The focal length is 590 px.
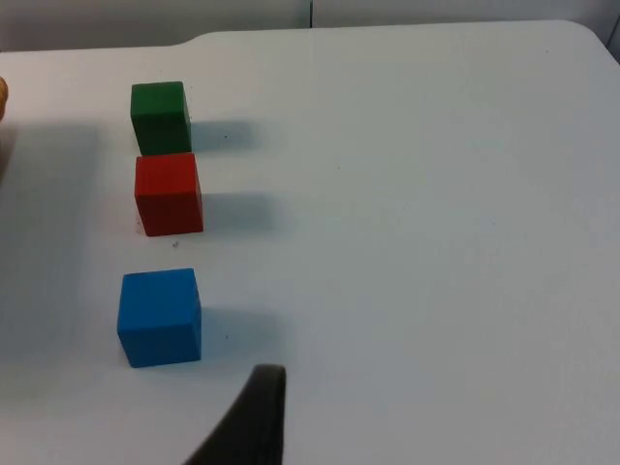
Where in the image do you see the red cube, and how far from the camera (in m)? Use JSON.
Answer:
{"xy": [170, 192], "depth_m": 0.483}

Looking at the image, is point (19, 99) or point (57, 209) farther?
point (19, 99)

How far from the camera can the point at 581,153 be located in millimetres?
599

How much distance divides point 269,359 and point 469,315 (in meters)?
0.160

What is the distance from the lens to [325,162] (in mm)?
587

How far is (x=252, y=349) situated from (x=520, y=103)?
0.422m

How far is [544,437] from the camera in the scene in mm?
399

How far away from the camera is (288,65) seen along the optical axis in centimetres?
70.2

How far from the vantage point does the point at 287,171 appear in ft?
1.892

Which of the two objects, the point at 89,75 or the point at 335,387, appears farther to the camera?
the point at 89,75

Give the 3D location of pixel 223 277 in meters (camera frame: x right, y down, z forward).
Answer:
(-0.071, 0.023, 0.489)

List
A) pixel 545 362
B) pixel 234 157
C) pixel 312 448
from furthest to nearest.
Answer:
pixel 234 157
pixel 545 362
pixel 312 448

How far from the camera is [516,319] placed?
1.518 feet

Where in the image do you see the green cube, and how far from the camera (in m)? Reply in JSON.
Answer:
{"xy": [160, 116], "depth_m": 0.550}

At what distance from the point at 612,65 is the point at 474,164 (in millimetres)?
270

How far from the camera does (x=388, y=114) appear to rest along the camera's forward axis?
2.100ft

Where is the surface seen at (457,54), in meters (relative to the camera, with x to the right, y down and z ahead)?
(0.180, -0.236, 0.722)

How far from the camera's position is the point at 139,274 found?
42.5cm

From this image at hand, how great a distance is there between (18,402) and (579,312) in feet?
1.380
